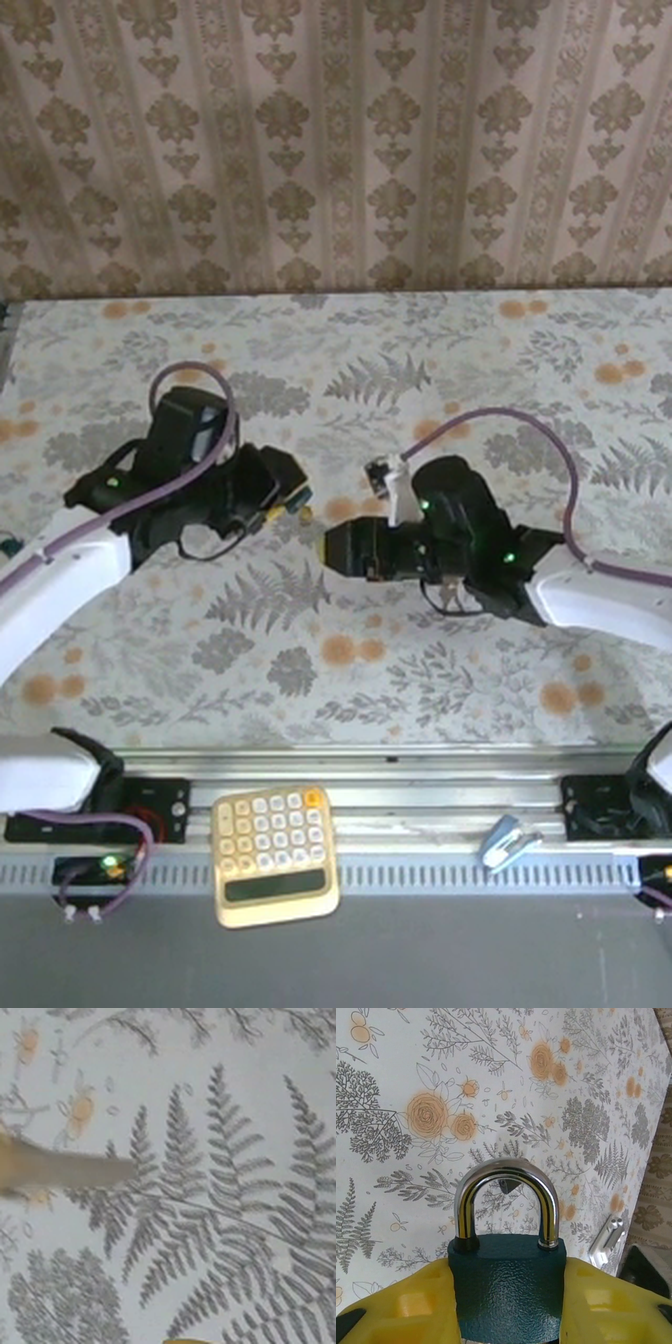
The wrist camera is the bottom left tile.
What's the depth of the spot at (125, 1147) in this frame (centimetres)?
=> About 27.7 cm
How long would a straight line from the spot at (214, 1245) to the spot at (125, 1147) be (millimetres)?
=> About 59 mm
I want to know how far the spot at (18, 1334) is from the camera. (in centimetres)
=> About 30.2 cm
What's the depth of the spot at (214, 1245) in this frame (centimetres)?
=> About 24.3 cm
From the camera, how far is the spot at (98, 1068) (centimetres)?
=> About 29.5 cm
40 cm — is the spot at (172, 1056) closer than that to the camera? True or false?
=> True
